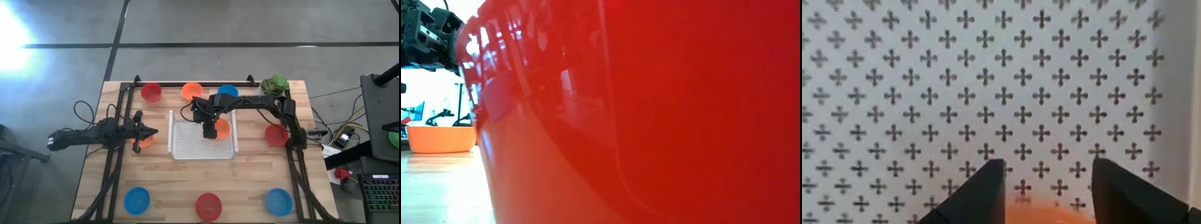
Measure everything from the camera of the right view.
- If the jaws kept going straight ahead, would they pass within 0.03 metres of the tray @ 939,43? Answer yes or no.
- No.
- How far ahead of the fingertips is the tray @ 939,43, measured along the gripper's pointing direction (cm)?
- 7.1 centimetres.
